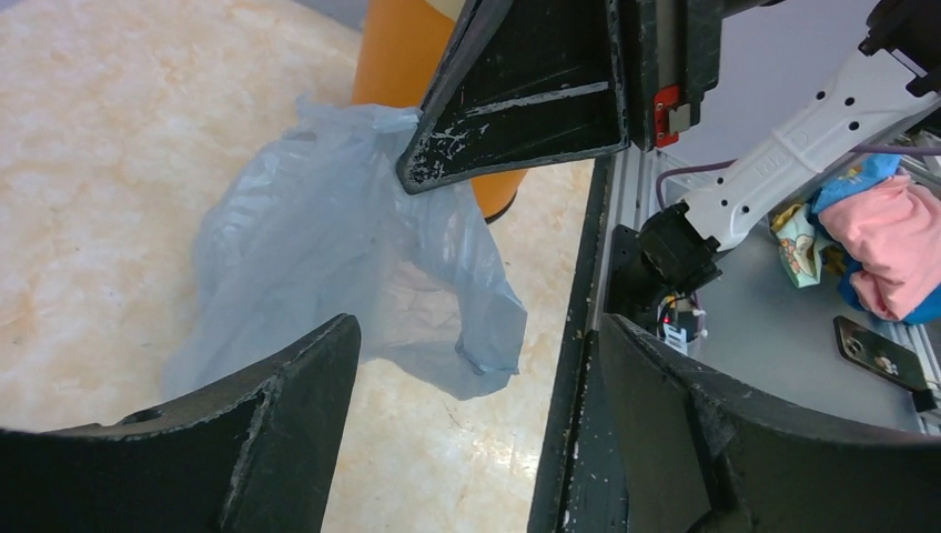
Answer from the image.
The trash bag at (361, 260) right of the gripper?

No.

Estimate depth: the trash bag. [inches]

7.5 inches.

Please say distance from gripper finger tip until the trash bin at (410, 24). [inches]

12.9 inches.

